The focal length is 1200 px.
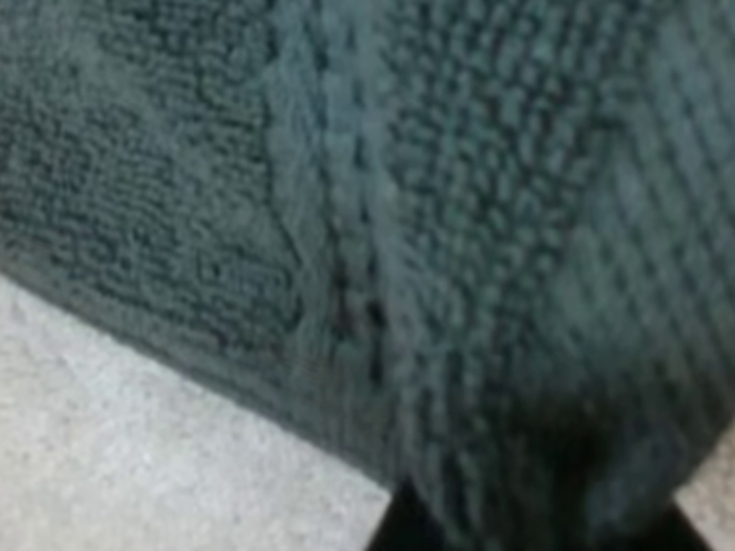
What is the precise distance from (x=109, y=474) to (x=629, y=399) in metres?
0.116

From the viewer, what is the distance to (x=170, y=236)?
14.8cm

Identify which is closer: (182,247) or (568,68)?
(568,68)

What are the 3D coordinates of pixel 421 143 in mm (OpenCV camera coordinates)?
(5, -12, 109)

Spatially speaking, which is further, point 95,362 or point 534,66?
point 95,362

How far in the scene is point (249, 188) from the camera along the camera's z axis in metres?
0.137

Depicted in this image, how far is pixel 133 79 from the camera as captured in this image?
0.460ft

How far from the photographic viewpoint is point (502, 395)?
0.330ft

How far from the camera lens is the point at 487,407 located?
99 millimetres

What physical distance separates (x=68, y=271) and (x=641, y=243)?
0.086 m

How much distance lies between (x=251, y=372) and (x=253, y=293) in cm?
1.2

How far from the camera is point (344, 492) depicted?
0.563ft

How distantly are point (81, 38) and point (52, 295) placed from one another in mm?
41

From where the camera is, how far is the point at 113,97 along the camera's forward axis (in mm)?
143

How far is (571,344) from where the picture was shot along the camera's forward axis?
10.2 cm

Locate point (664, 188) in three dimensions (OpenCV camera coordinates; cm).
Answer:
(2.5, -0.7, 10.1)

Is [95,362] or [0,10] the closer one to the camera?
[0,10]

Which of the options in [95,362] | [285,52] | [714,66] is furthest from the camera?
[95,362]

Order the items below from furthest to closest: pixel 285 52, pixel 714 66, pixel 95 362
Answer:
pixel 95 362 → pixel 285 52 → pixel 714 66

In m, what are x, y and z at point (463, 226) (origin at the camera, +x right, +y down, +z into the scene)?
(0.009, -0.004, 0.107)

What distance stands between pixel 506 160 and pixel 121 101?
57mm

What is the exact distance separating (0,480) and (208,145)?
100 mm

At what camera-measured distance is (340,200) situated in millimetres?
124
